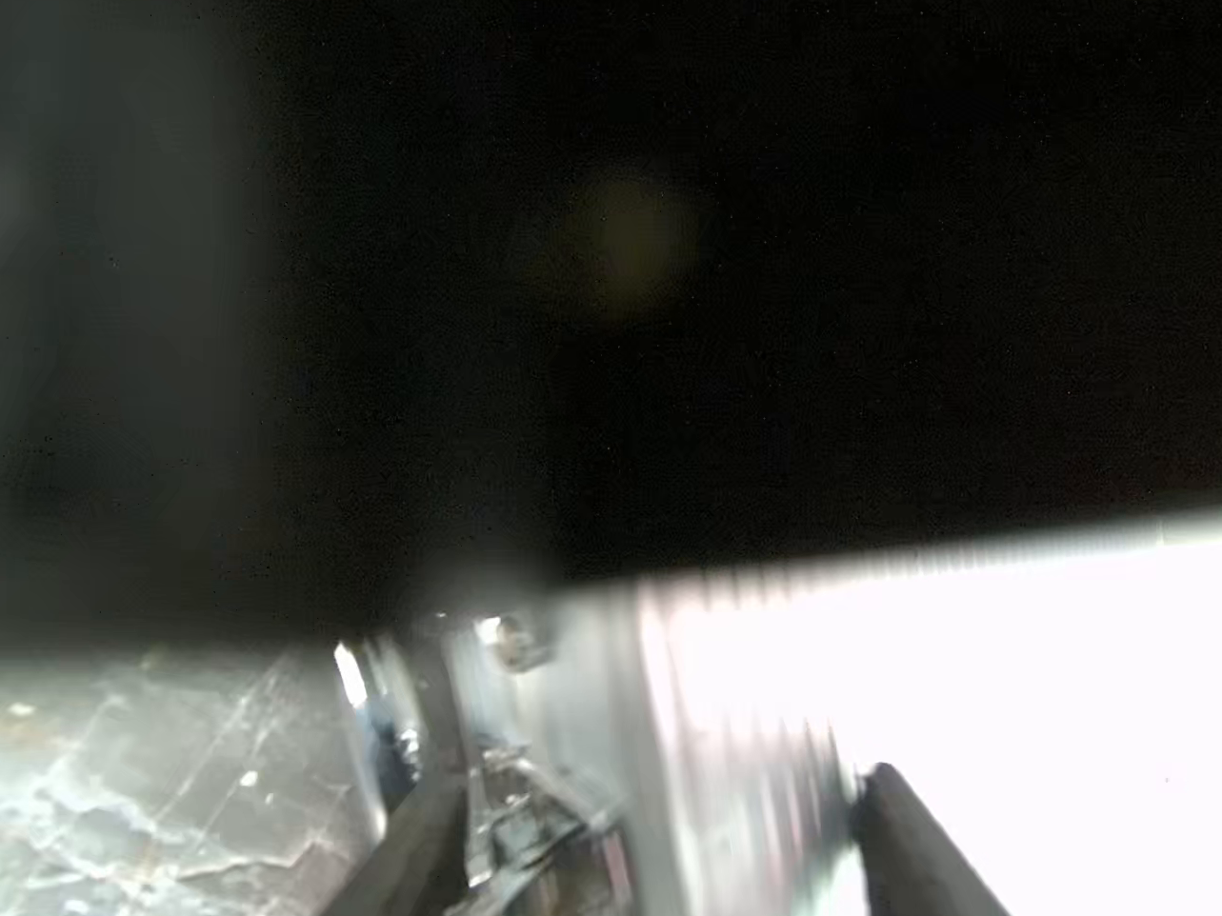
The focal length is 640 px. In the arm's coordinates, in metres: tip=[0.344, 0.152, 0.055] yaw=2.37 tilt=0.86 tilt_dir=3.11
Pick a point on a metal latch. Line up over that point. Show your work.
Metal latch: pixel (536, 860)
Spot straight below the gripper: (658, 829)
Offset right in the picture ≈ -0.020 m
Offset up in the picture ≈ 0.002 m
Picture right, in the arm's axes = (cos(yaw), sin(yaw)) = (cos(2.37), sin(2.37)) = (-0.717, 0.697)
Picture up, in the arm's axes = (-sin(yaw), cos(yaw)) = (-0.697, -0.717)
Move = offset right × picture right + offset up × picture up = -0.020 × (-0.717, 0.697) + 0.002 × (-0.697, -0.717) = (0.013, -0.015) m
Target = tip + move = (0.344, 0.152) + (0.013, -0.015) = (0.357, 0.137) m
Length of the move = √(0.013² + (-0.015)²) = 0.01985 m
Lined up to begin with (within 0.02 m)? 0.01985 < 0.02, so yes
